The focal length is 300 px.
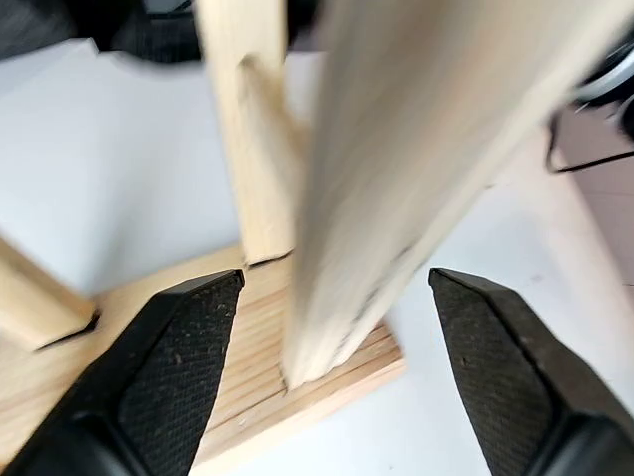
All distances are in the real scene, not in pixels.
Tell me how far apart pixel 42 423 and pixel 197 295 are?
0.03 metres

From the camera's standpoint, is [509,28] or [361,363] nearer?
[509,28]

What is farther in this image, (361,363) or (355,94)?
(361,363)

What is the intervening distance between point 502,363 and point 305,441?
0.16 m

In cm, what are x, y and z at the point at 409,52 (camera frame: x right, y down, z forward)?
(1.5, -3.0, 5.2)

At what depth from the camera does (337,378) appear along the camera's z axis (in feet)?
0.59

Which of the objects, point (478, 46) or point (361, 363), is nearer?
point (478, 46)

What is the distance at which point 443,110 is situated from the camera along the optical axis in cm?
5.7

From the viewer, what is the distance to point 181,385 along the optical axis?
0.06 metres

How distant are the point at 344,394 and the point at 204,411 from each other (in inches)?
5.07

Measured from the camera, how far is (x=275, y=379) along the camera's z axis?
0.587 feet

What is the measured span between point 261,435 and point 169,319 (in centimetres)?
13.6

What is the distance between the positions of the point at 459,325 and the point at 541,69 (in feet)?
0.19

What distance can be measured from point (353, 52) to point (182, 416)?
0.256 ft

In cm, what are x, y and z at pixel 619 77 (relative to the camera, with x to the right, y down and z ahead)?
(18.7, -9.9, 18.3)

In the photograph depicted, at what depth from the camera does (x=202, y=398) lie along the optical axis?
7.1 centimetres

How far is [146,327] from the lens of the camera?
62 millimetres

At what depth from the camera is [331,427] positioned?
18.2 centimetres

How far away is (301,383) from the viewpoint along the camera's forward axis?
6.82 inches

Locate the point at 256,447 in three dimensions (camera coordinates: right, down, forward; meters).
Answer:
(-0.034, 0.118, 0.165)

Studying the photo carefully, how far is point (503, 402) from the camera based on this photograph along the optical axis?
5.8cm
